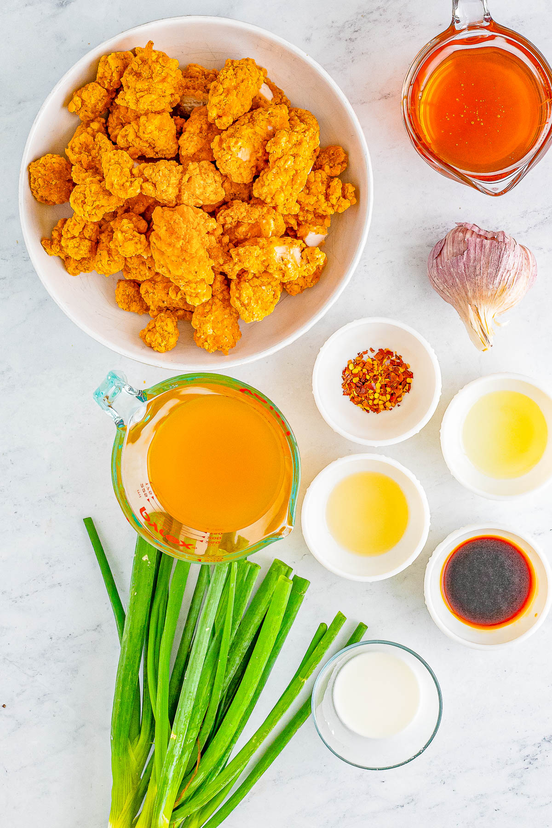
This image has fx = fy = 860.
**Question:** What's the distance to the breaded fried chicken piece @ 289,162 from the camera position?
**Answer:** Approximately 44.8 cm

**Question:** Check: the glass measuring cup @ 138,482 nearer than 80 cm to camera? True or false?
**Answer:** True

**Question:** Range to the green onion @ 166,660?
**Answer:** Approximately 51.4 cm

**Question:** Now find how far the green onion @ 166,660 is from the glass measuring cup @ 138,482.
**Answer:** Approximately 11.1 cm

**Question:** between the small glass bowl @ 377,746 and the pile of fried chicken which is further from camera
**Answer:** The small glass bowl

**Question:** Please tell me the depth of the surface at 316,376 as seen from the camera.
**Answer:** Approximately 52.8 cm

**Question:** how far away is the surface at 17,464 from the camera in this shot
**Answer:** Approximately 55.8 cm

